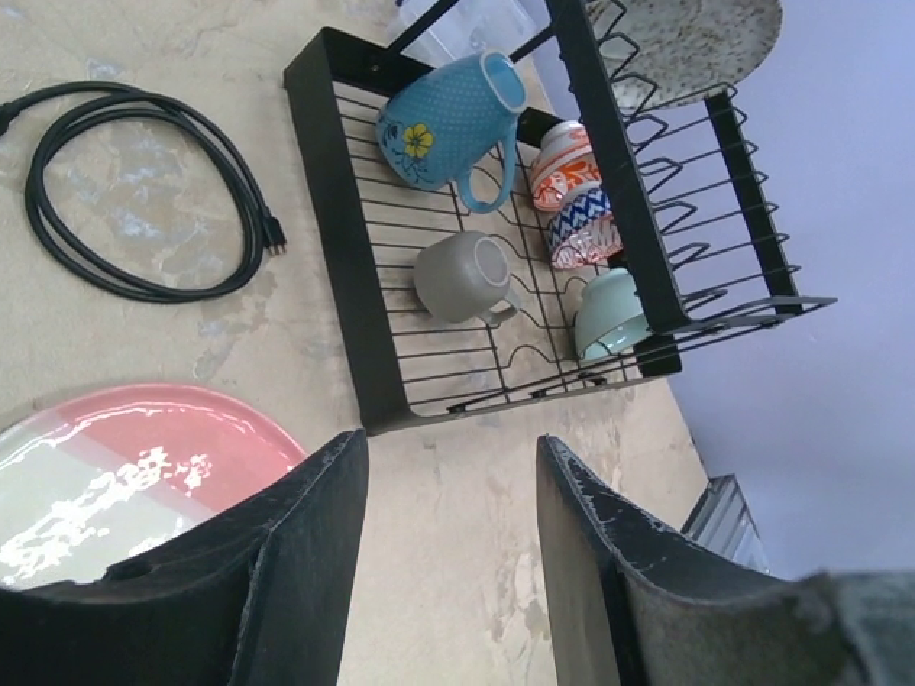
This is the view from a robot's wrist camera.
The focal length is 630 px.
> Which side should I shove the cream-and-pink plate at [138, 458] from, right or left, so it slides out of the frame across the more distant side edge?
Left.
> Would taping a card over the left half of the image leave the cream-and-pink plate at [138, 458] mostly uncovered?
No.
